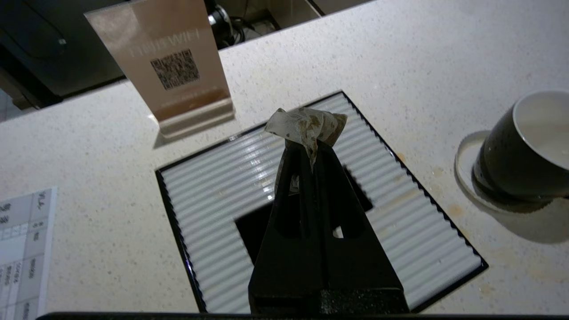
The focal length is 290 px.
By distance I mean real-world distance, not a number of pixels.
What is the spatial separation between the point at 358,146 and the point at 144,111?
0.323 metres

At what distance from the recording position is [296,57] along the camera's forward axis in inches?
16.96

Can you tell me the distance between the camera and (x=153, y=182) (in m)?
0.336

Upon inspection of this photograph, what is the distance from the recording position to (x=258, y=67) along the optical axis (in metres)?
0.425

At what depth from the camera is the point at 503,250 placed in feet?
0.943

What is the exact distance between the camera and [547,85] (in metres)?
0.388

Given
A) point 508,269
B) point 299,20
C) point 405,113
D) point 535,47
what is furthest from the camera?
point 299,20

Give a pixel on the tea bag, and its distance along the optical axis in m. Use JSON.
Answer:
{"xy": [306, 127], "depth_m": 0.116}

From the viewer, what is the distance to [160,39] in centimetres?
28.9

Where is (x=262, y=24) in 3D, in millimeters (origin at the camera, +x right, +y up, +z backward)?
(-120, 789, -1625)

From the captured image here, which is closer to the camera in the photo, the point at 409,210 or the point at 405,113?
the point at 409,210

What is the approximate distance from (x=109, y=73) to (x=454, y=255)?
177.9cm

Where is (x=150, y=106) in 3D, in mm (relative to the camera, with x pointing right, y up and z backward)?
(-159, 69, -347)

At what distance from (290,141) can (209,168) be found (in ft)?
0.219

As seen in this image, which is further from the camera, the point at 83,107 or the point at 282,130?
the point at 83,107

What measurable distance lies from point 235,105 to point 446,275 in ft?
1.050

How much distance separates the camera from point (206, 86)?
358mm

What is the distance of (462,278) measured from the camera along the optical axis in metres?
0.141
